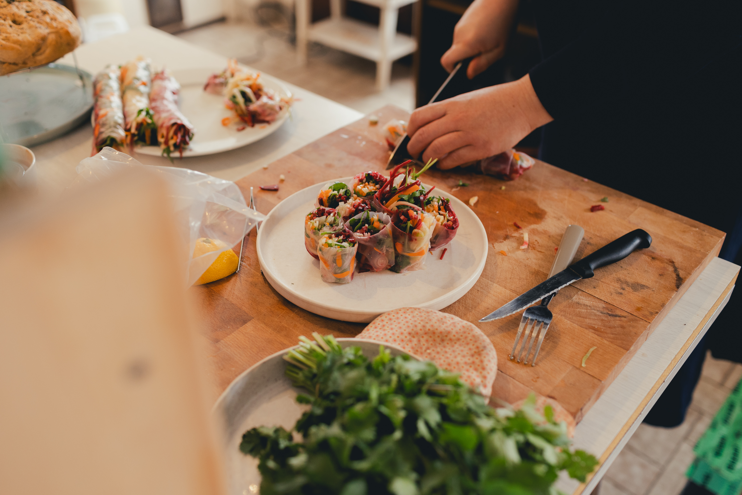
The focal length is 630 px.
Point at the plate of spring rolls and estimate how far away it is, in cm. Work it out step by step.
Pixel: (372, 245)
Endpoints: (259, 249), (486, 243)
Size in the image = √((486 - 259)² + (249 - 243)²) = 227 px
Real size ≈ 26.1 cm
Depth = focal length × real size / size in the image = 630 × 26.1 / 227 = 72.4 cm
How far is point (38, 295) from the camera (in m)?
0.29
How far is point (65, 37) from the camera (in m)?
0.92
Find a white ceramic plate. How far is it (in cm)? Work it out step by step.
Pixel: (366, 286)
Endpoints: (257, 257), (480, 273)
Size in the image = √((480 - 257)² + (273 - 257)²) = 224 px
Real size ≈ 25.7 cm
Depth = focal length × real size / size in the image = 630 × 25.7 / 224 = 72.3 cm
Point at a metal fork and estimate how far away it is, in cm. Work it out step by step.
Pixel: (542, 312)
Endpoints: (519, 361), (577, 225)
Size in the image = √((577 - 519)² + (361 - 225)²) = 148 px
Real size ≈ 15.9 cm
Depth = focal length × real size / size in the image = 630 × 15.9 / 148 = 67.7 cm
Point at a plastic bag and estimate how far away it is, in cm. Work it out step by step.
Pixel: (188, 204)
Endpoints: (90, 156), (245, 235)
Size in the image = √((245 - 90)² + (235 - 156)²) = 174 px
Real size ≈ 19.8 cm
Depth = focal length × real size / size in the image = 630 × 19.8 / 174 = 71.7 cm
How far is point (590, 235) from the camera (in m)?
0.81
